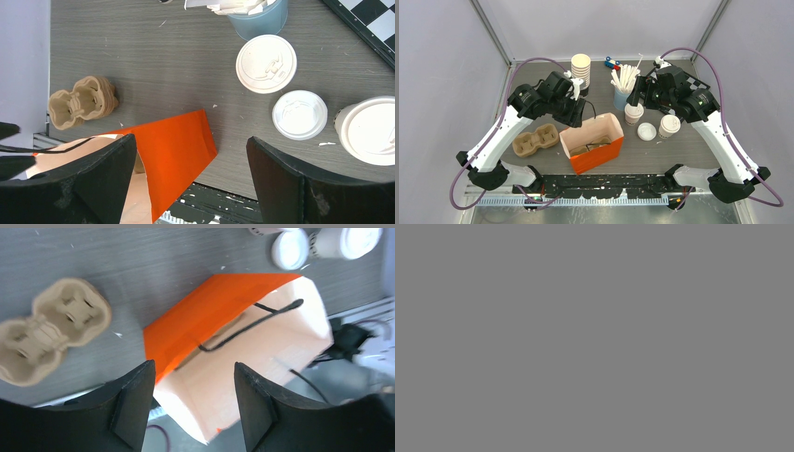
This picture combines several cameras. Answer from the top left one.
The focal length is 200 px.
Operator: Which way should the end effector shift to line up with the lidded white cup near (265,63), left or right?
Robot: Right, as far as I can tell.
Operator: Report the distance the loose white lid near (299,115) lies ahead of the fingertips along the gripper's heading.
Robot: 6.2 inches in the pointing direction.
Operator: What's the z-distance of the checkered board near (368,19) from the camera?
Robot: I'd estimate 12.9 inches.
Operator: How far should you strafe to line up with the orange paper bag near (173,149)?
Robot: Approximately 1.2 inches to the left.
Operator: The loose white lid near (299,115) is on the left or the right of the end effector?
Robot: Looks like right.
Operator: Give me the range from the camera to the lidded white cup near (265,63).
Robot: The camera is 11.9 inches from the lidded white cup near (265,63).
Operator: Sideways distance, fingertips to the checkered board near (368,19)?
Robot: Around 11.3 inches to the right.
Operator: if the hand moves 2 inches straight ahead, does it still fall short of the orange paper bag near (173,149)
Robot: Yes.
